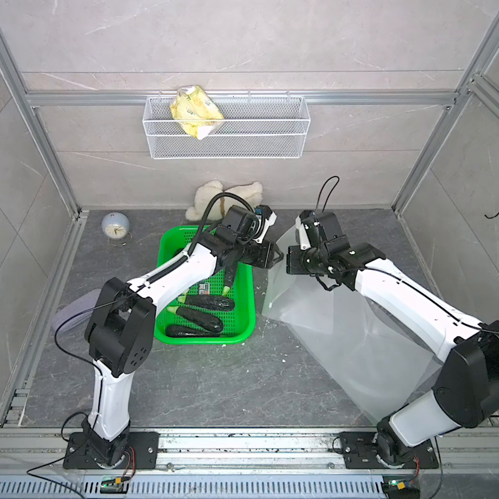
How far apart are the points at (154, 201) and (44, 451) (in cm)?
80.6
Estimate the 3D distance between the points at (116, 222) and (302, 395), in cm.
73.5
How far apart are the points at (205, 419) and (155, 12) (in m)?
0.95
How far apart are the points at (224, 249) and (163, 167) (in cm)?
57.6
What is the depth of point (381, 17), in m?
0.80
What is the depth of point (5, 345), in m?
0.90
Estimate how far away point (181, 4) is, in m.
0.77
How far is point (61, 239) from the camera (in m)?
1.21
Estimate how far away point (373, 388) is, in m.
0.84
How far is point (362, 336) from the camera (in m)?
0.91
